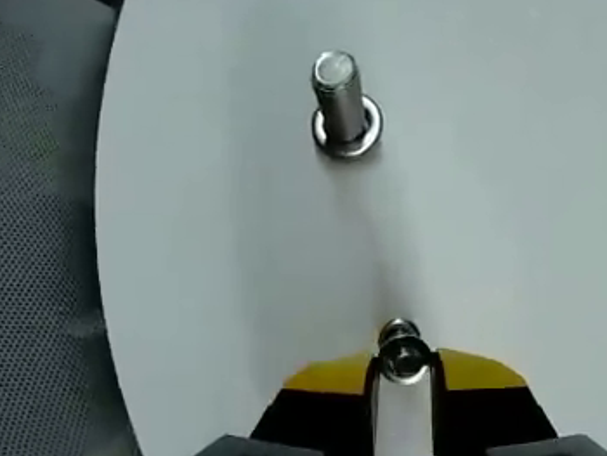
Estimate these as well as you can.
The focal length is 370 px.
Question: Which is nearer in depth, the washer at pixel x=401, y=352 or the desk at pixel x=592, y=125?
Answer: It's the washer.

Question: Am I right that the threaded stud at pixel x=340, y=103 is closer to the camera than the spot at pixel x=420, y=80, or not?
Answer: yes

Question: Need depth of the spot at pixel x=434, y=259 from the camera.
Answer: Approximately 0.175 m.

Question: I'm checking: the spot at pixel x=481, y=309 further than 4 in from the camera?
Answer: yes

